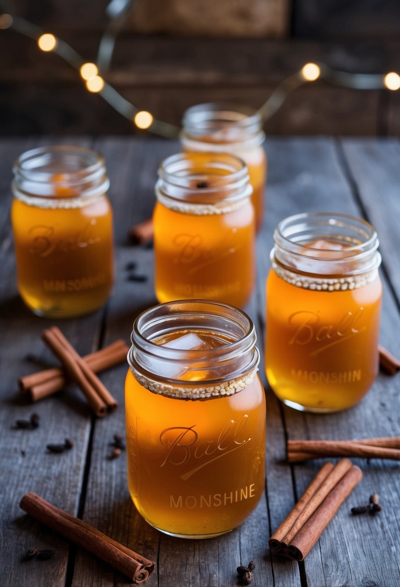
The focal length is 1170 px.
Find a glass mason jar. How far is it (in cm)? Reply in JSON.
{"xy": [194, 418], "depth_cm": 63.2}
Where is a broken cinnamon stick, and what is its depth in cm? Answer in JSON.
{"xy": [58, 375], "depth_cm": 81.0}
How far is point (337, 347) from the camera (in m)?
0.748
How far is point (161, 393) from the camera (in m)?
0.637
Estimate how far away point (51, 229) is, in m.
0.873
